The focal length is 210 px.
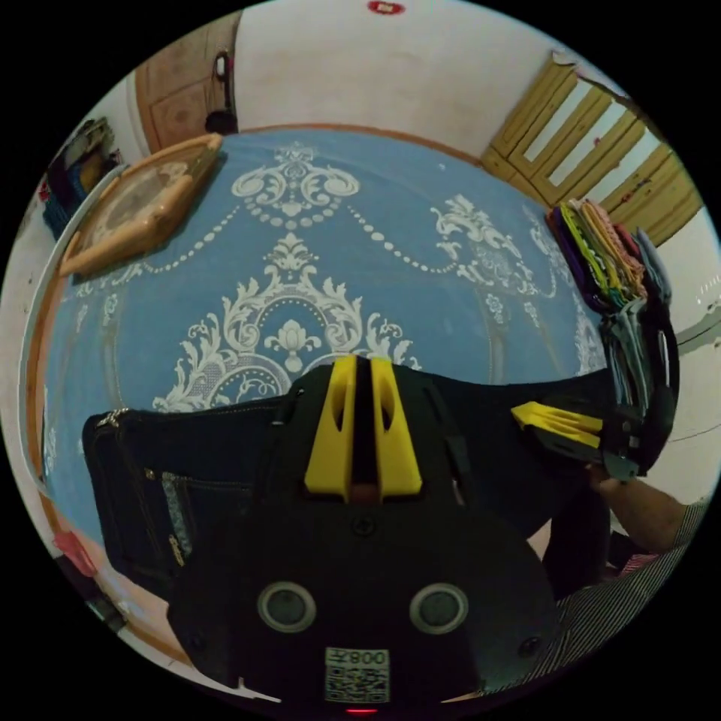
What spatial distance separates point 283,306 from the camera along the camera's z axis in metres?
0.214

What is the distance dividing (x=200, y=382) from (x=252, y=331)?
0.078 metres

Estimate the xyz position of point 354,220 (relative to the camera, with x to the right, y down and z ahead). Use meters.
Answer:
(-0.014, -0.209, 0.259)

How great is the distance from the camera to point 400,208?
0.284 metres

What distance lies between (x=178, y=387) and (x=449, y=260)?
390mm

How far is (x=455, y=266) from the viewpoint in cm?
27.9

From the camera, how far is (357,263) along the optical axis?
0.798 feet

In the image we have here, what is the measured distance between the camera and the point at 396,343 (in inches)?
9.09

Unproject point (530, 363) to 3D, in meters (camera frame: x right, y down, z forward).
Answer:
(0.264, -0.006, 0.272)

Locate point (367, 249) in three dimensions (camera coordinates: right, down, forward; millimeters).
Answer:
(5, -154, 251)

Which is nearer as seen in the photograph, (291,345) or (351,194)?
(291,345)

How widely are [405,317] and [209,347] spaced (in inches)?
8.76

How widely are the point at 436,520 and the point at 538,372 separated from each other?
1.141 feet

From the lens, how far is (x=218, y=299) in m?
0.200

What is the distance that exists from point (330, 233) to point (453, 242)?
0.198 meters

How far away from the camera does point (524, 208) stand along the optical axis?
42.4cm

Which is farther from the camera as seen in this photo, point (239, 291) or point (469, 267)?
point (469, 267)

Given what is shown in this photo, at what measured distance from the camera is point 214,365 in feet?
0.609

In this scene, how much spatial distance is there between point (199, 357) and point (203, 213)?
0.243m

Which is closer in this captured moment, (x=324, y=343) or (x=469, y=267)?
(x=324, y=343)

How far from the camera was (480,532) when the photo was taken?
0.042 meters
